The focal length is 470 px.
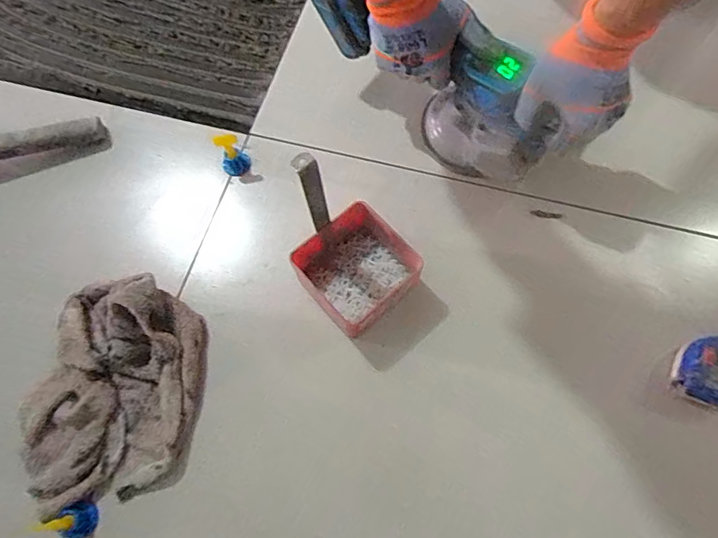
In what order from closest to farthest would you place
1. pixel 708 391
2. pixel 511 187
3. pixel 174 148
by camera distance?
pixel 708 391 < pixel 511 187 < pixel 174 148

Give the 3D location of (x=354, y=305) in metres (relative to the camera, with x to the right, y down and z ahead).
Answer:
(-0.004, 0.038, 0.481)

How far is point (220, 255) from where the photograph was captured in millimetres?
522

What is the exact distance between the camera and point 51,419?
1.460ft

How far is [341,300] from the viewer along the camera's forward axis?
48.5 centimetres

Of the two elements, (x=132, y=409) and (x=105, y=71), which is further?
(x=105, y=71)

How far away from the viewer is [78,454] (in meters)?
0.432

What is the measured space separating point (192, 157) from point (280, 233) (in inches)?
6.83

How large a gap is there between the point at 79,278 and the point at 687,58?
3.205ft

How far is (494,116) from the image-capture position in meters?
0.478

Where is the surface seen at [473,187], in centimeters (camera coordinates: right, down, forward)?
(13.1, -9.4, 53.1)

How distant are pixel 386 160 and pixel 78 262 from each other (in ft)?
1.357

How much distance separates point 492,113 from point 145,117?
0.422 metres

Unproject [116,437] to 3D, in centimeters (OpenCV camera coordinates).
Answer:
(-22.8, 15.9, 44.1)

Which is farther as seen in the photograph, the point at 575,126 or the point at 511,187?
the point at 511,187

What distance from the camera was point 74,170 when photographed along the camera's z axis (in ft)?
1.897

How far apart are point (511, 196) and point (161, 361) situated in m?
0.411

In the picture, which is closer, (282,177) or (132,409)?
(132,409)

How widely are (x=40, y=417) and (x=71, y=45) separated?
20.12 inches

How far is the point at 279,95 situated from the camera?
1.970 ft

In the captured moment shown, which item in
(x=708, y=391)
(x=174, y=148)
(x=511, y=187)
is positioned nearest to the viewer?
(x=708, y=391)

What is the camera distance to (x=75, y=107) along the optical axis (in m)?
0.578

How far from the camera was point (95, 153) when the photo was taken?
574mm
